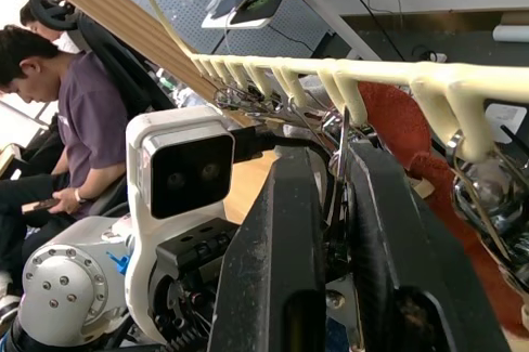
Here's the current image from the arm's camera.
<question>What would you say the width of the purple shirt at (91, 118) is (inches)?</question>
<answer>approx. 7.7 inches</answer>
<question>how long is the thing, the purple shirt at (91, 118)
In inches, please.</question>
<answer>approx. 12.6 inches</answer>
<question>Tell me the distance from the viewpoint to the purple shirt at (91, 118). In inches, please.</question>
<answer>approx. 44.7 inches</answer>
